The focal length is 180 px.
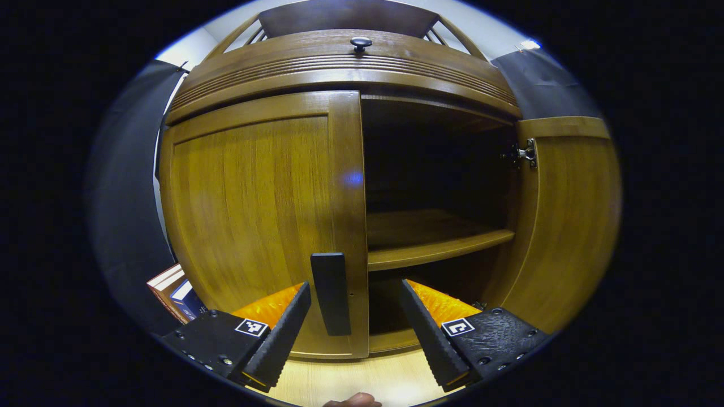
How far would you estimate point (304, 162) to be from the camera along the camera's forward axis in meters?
0.161

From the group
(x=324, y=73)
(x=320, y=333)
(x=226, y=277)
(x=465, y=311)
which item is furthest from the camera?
(x=320, y=333)

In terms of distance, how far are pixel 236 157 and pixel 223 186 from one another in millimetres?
38

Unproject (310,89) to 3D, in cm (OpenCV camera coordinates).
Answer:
(-5.1, -13.4, 14.3)

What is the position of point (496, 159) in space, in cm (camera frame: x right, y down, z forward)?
(24.4, -9.4, 24.7)

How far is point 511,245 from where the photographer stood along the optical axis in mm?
226

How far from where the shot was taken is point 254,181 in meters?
0.156

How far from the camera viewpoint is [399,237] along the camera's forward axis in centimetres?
26.7

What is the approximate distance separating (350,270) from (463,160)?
350 millimetres

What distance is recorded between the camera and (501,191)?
0.248m

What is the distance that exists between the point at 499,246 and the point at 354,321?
0.945 feet

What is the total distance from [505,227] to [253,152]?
1.268 feet

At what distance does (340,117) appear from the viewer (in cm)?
15.4

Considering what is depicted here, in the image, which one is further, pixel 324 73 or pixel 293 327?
pixel 324 73

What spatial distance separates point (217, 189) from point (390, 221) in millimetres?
311

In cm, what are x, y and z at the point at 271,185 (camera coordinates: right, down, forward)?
(-8.7, -2.3, 16.1)

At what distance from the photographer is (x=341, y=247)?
18.5 cm

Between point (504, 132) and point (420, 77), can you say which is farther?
point (504, 132)

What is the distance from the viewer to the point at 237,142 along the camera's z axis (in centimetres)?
14.2

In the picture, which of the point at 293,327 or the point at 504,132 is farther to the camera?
the point at 504,132

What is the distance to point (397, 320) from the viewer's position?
35.5cm

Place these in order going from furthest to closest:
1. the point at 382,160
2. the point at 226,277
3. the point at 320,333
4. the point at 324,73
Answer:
the point at 382,160, the point at 320,333, the point at 226,277, the point at 324,73

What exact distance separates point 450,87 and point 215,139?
277 millimetres
